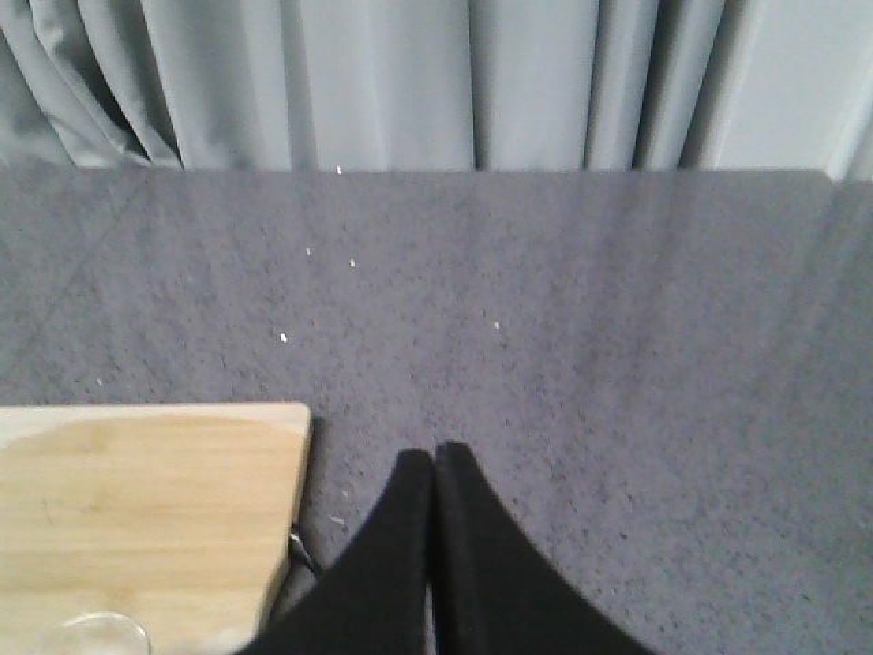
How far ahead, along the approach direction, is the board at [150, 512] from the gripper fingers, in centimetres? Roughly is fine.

19

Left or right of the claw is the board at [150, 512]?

left

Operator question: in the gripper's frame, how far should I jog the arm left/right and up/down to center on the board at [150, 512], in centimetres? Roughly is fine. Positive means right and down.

[-15, 15]

